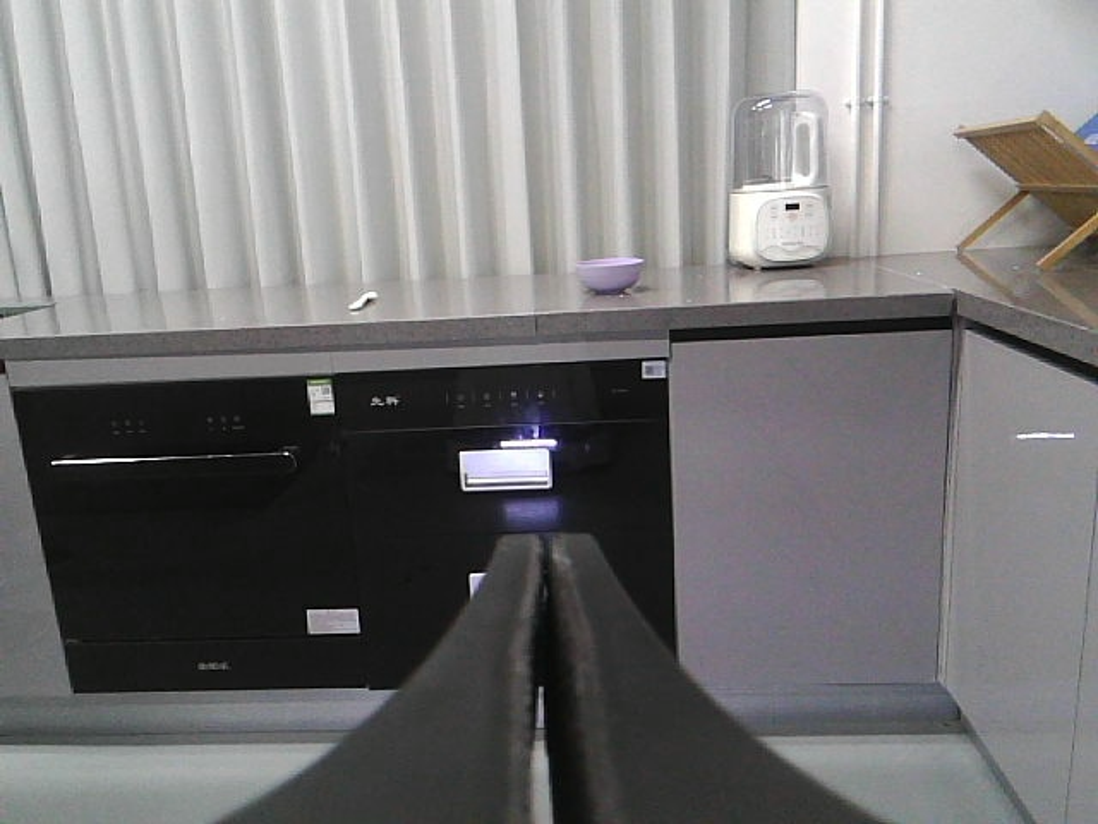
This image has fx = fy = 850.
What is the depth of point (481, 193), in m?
2.05
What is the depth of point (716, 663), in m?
1.59
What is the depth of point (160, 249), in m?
2.13
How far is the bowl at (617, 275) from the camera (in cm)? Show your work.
Physical span ≈ 11.2 cm
Edges: (579, 275), (639, 275)
Span in the image = 639 - 579 = 60 px
Depth = focal length × physical span / span in the image = 850 × 11.2 / 60 = 158.7 cm
